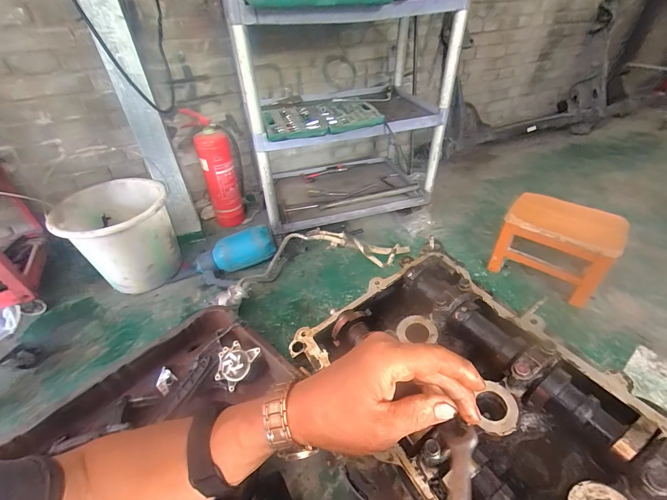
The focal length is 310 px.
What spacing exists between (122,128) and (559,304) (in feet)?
4.966

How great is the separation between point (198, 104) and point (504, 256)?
1171mm

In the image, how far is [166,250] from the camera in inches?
41.28

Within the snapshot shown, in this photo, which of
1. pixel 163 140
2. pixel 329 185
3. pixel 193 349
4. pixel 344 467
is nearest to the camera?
pixel 344 467

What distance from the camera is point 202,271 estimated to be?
1.081 m

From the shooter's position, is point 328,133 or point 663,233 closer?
point 328,133

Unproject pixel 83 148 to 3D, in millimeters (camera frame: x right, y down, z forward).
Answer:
(-815, -332, 1015)

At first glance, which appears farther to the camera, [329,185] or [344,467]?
[329,185]

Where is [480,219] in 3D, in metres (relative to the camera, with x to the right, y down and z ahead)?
(0.646, -0.133, 1.369)

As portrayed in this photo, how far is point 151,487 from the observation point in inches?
9.56

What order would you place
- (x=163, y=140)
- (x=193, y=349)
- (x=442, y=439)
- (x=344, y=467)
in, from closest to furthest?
(x=442, y=439) → (x=344, y=467) → (x=193, y=349) → (x=163, y=140)

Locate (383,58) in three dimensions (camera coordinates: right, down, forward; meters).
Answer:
(0.204, -0.786, 1.277)

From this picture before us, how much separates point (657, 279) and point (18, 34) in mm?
1921

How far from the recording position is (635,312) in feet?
2.901

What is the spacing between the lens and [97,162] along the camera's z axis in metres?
1.057

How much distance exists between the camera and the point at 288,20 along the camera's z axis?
75.1 cm

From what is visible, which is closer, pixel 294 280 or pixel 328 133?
pixel 328 133

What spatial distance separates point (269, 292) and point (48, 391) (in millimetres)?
630

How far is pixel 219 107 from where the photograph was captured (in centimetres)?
116.7

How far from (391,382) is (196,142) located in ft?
3.688

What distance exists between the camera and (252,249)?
3.585ft

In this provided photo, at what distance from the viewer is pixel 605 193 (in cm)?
120.2

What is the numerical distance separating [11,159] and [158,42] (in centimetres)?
59.4
